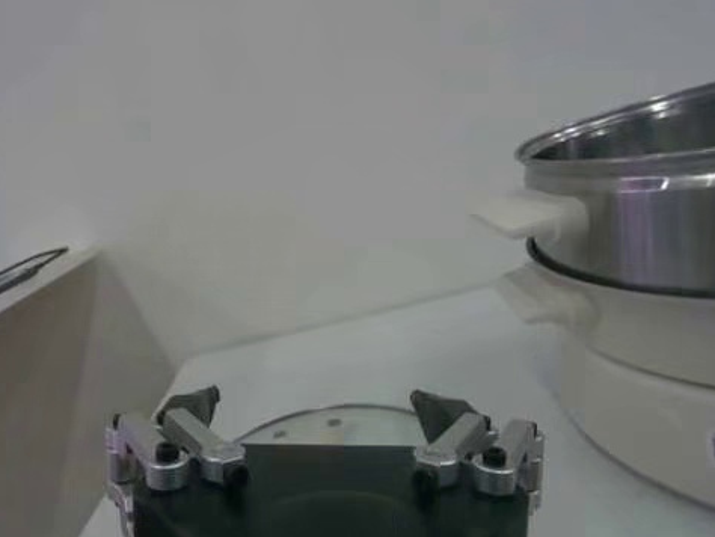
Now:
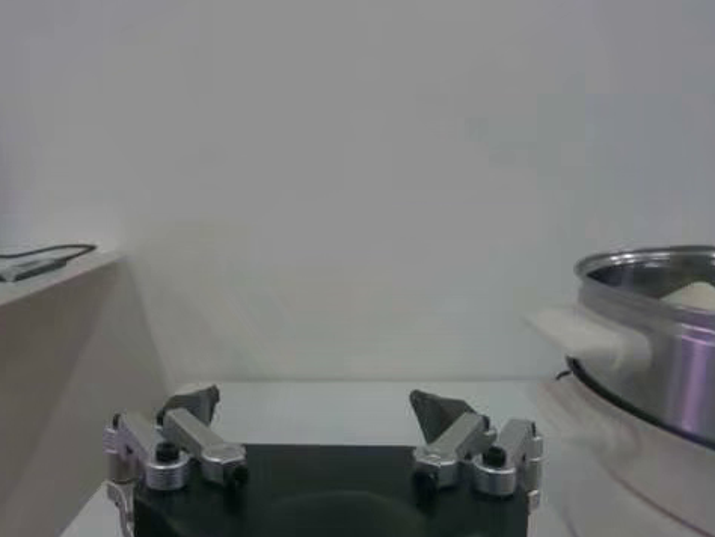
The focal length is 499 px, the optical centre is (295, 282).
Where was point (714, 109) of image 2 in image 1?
out of view
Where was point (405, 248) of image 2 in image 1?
[369, 178]
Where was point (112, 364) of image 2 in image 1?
[117, 358]
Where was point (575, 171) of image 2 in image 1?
[523, 58]
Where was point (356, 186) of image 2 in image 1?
[307, 128]
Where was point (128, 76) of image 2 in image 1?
[56, 72]
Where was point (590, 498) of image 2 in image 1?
[573, 374]
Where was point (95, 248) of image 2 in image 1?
[66, 250]
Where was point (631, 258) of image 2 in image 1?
[574, 132]
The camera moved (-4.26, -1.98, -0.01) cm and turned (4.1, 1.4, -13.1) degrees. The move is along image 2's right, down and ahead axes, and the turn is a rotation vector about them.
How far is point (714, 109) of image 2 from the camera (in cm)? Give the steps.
In image 1: out of view, so can't triangulate
Estimated depth ~ 61.5 cm
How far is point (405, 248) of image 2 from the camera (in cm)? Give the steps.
In image 1: (369, 178)
Lens distortion: small
Without the rotation = (369, 178) rotated by (-4.1, -1.4, 13.1) degrees = (373, 233)
Shift in x = 373 - 405 = -32 px
Pixels from centre = 373 - 295 = 78 px
Depth = (focal length * move right - pixels from centre * move ahead) / shift = (499 * (-4.26) - 78 * (-0.01)) / (-32) = (-2125.74 - (-0.78)) / (-32) = -2124.96 / (-32) = 66.4 cm
